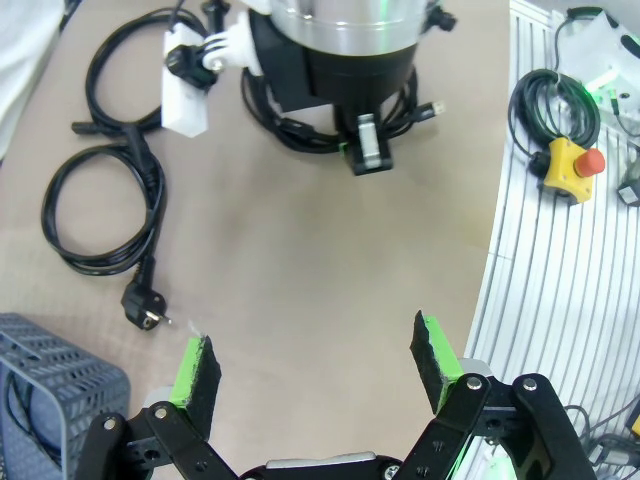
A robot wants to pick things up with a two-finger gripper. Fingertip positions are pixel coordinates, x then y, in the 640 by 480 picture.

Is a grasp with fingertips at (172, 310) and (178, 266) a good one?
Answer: No

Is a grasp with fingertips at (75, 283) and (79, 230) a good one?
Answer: No

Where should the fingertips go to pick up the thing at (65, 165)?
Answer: [[87, 284], [95, 245]]

